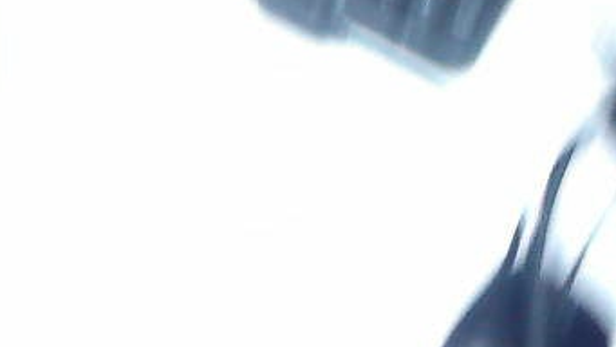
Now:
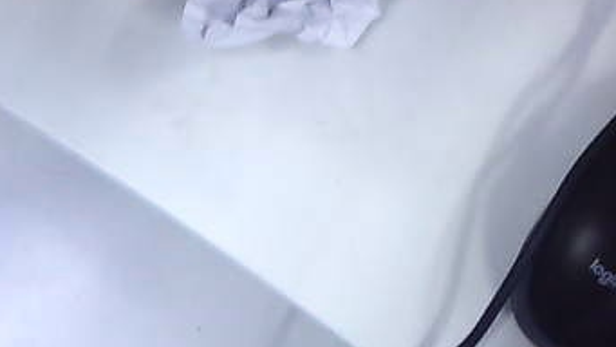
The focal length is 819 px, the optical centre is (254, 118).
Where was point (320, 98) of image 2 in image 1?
[250, 243]
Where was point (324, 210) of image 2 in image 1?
[254, 343]
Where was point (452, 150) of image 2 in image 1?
[363, 288]
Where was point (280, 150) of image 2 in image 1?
[216, 290]
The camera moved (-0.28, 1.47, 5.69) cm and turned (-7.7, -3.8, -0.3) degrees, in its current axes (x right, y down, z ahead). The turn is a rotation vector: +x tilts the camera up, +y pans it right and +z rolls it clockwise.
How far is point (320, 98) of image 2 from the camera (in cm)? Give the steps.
In image 1: (250, 243)
Lens distortion: small
With the camera's turn undone = (250, 243) rotated by (7.7, 3.8, 0.3) degrees = (304, 132)
Shift in y = 132 - 98 = 34 px
Pixels from centre = 132 - 118 = 14 px
Depth = (focal length · move down - pixels from centre · move ahead) / shift = (819 · 1.47 - 14 · 5.69) / 34 = (1203.93 - 79.66) / 34 = 1124.27 / 34 = 33.1 cm
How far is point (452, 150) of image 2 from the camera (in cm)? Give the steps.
In image 1: (363, 288)
Lens distortion: small
With the camera's turn undone = (363, 288) rotated by (7.7, 3.8, 0.3) degrees = (416, 178)
Shift in x = 416 - 452 = -36 px
Pixels from centre = 416 - 254 = 162 px
Depth = (focal length · move right - pixels from centre · move ahead) / shift = (819 · (-0.28) - 162 · 5.69) / (-36) = (-229.32 - 921.78) / (-36) = -1151.1 / (-36) = 32.0 cm
